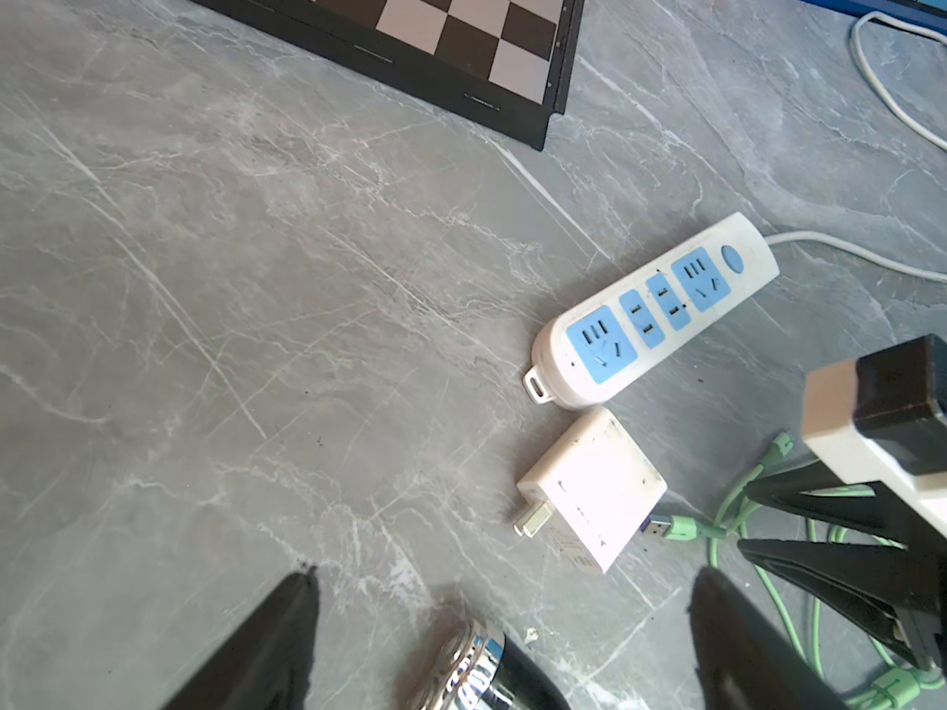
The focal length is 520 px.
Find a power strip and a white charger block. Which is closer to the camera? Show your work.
Power strip: at (591, 355), depth ≈ 28.3 cm
White charger block: at (591, 485), depth ≈ 25.5 cm
Comparison: 25.5 < 28.3
Answer: white charger block
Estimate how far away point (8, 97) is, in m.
0.26
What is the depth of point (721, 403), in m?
0.34
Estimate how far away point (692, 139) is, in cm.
41.7
